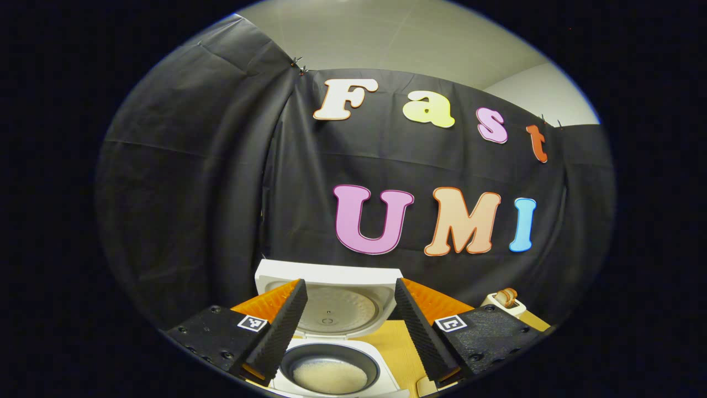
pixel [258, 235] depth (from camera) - 59.7 cm
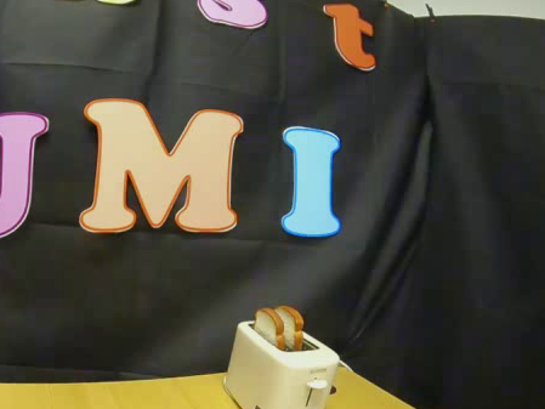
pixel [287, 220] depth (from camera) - 87.8 cm
